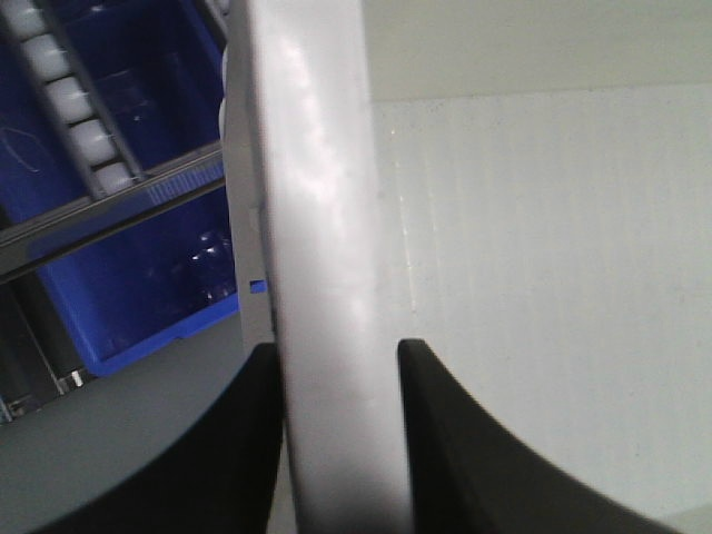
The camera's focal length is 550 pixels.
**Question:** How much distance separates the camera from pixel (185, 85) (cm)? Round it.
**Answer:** 85 cm

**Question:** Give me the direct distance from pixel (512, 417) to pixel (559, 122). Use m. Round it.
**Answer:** 0.17 m

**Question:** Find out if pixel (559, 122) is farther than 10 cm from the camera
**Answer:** yes

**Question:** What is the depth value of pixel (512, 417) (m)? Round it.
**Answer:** 0.30 m

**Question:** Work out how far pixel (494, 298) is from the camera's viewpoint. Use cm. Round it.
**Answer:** 31 cm

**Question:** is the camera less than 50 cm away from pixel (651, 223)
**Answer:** yes

